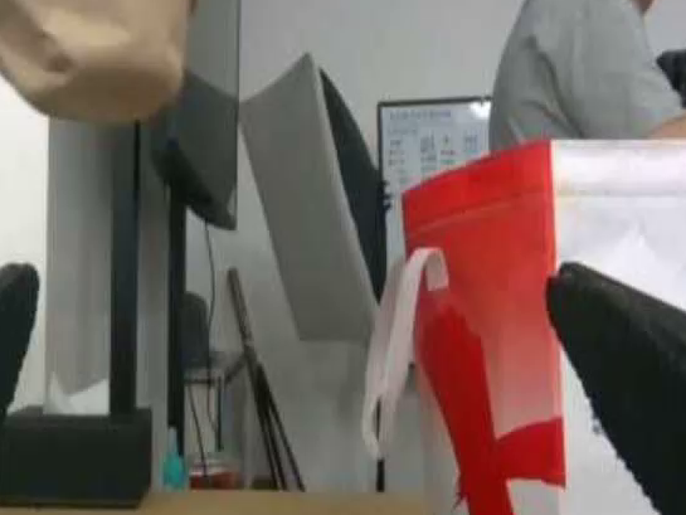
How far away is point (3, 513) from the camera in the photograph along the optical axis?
2.481ft

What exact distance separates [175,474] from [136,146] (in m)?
0.507

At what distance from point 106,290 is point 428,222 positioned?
34.96 inches

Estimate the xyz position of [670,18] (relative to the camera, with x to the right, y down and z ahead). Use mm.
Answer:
(1524, -846, 3209)

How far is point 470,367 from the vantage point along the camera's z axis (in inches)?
17.08

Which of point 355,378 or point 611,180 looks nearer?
point 611,180

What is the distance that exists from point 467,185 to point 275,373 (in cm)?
278.7

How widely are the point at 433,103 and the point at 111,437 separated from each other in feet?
7.649

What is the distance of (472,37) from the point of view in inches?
125.87

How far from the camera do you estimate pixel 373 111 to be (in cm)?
317.3

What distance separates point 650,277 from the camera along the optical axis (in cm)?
39.5

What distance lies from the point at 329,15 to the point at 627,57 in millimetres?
2288

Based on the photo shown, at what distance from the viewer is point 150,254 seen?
1392 millimetres

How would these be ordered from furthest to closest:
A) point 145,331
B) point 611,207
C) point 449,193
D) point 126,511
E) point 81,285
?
point 145,331, point 81,285, point 126,511, point 449,193, point 611,207

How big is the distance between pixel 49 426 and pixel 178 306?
0.760 m

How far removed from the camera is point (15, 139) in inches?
36.43

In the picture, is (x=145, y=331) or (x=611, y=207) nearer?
(x=611, y=207)

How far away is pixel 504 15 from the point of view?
3.207 meters

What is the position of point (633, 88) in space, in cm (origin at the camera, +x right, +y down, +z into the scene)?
(45.4, -20.0, 106.6)

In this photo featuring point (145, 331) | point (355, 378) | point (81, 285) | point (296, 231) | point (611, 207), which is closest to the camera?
point (611, 207)

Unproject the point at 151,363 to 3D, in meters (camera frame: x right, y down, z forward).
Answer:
(-0.451, 0.189, 1.389)

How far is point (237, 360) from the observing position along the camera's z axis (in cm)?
276.6

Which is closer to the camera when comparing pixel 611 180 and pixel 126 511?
pixel 611 180
